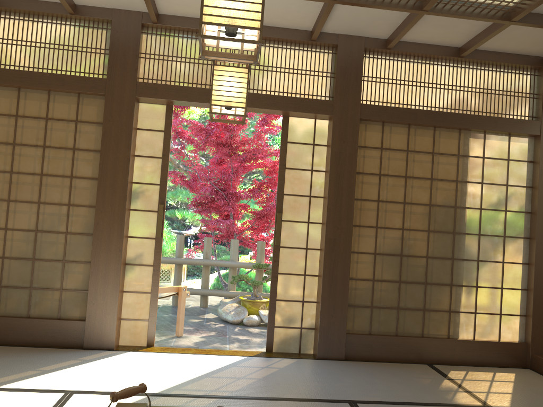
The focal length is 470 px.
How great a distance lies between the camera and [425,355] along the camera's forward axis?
439 centimetres

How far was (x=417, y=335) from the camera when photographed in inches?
175

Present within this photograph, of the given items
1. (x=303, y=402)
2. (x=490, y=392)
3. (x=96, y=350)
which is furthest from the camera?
(x=96, y=350)

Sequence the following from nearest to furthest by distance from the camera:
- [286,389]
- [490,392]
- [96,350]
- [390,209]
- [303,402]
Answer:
[303,402] → [286,389] → [490,392] → [96,350] → [390,209]

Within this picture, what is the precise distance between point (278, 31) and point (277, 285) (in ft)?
7.74

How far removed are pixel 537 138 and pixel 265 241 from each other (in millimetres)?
4597

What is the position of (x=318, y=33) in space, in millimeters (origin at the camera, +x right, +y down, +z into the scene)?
(418, -1514, 4188)

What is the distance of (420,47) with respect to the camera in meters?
4.45

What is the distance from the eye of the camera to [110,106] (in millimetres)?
4139

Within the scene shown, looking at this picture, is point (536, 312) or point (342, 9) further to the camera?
point (536, 312)

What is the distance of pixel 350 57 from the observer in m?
4.37

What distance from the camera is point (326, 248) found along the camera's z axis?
4288 mm

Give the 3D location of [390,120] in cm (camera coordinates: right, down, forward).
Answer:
(111, -78, 440)

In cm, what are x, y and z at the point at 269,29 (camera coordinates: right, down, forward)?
(-2, -159, 431)

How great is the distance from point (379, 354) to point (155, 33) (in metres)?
3.60

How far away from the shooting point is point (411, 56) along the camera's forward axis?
453 centimetres

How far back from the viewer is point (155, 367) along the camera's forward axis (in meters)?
3.67

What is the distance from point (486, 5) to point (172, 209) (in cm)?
786

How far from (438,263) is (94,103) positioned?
11.5 ft

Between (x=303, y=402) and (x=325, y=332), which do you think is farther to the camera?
(x=325, y=332)

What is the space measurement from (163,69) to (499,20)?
2.84 m

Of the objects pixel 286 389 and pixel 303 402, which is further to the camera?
pixel 286 389

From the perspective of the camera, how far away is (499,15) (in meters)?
3.68
